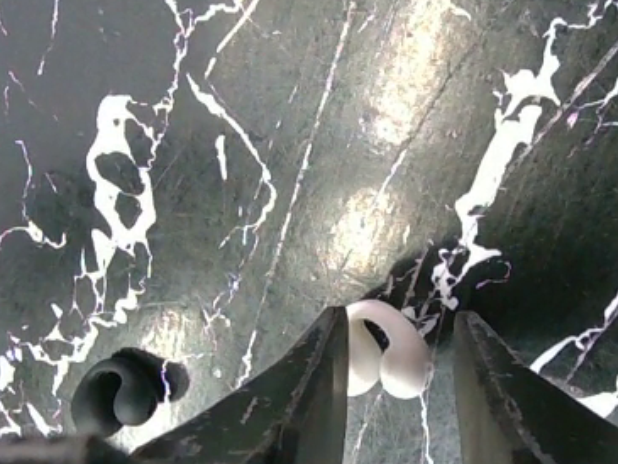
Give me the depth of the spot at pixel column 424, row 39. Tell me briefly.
Close to 136 mm.

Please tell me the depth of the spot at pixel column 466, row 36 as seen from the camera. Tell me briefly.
132 mm.

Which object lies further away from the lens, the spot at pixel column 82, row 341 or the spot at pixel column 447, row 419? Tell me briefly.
The spot at pixel column 82, row 341, by depth.

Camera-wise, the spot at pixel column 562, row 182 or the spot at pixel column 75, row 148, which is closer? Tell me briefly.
Closer: the spot at pixel column 562, row 182

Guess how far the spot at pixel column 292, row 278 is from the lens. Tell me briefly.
Close to 171 mm.

